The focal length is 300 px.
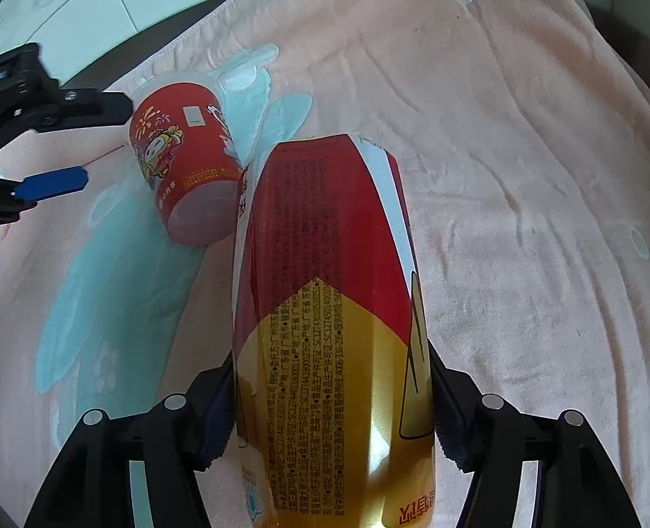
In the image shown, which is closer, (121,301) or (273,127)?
(121,301)

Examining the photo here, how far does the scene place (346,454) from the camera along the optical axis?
0.062 m

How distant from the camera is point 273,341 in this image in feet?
0.252

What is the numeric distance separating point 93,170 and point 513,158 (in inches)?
17.45

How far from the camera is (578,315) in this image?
0.405ft

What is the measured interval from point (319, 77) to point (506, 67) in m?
0.181

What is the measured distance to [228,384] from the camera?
3.34 inches

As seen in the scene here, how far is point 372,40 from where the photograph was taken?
0.231 metres

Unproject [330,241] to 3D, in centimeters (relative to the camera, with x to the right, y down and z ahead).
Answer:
(0.2, -0.6, 8.5)

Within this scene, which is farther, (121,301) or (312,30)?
(312,30)

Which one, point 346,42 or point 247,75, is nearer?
point 346,42

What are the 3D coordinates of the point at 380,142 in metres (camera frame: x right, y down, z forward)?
(0.040, -0.089, 0.207)

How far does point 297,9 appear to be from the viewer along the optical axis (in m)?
0.191

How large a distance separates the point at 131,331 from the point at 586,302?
0.288 m

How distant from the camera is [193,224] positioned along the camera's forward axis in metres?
0.163

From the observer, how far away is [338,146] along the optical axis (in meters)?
0.100

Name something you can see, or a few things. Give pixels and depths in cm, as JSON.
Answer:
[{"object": "red-and-gold labelled bottle", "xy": [332, 355], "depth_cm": 7.3}, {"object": "cup", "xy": [185, 169], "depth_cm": 14.6}]

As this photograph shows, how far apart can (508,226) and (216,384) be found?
17.3 centimetres
